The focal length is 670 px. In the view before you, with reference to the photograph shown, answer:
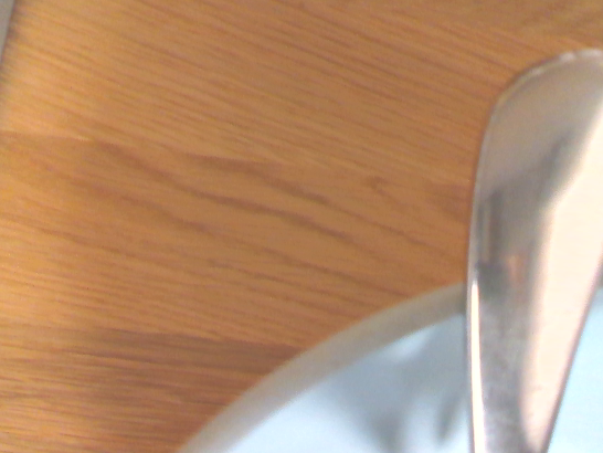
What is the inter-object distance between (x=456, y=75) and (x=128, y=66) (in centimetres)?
9.9

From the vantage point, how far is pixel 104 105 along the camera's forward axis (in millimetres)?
194

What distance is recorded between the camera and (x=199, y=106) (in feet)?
0.646

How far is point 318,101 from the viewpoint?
0.658ft

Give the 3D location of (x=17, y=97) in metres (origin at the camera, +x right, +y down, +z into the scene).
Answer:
(-0.081, -0.037, 0.192)

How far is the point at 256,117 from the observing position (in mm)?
198

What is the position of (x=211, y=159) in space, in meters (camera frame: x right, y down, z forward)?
(-0.026, -0.020, 0.195)

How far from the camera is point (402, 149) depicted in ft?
0.659

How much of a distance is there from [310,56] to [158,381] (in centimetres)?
10.4

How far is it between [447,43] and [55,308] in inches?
5.48

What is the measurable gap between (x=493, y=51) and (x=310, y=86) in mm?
58

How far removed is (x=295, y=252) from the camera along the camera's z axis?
0.194m

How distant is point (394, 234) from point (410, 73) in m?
0.050

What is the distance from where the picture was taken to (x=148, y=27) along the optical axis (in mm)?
199

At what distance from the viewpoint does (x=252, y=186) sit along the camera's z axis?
19.5 cm

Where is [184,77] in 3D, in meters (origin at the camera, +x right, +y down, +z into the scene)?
(-0.034, -0.044, 0.198)

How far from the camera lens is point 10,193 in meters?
0.188

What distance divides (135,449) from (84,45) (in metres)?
0.115
